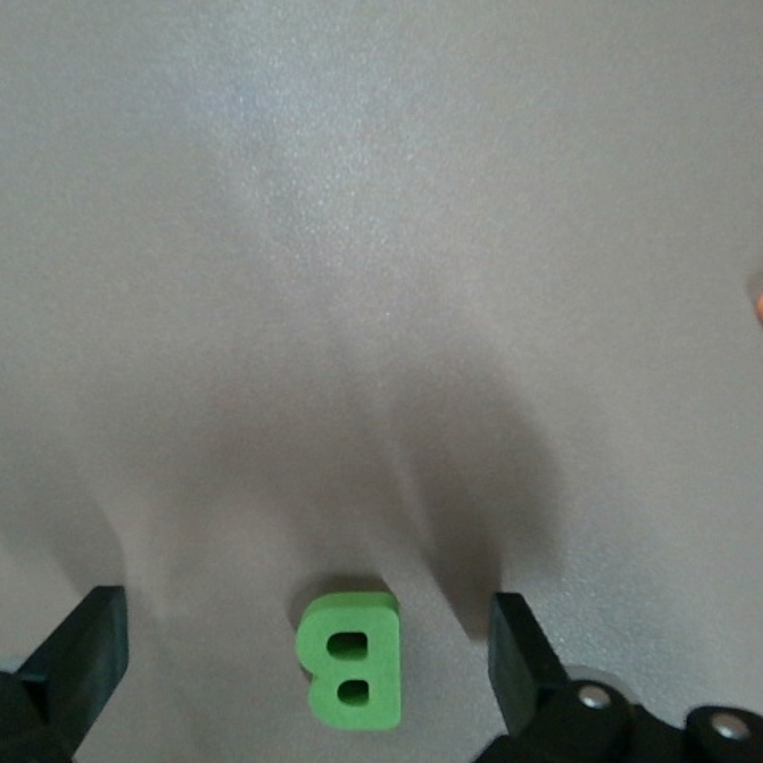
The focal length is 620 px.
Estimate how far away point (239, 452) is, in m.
0.15
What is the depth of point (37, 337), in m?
0.15
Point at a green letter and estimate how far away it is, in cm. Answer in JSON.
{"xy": [348, 631], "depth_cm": 15.0}
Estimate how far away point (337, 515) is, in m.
0.15
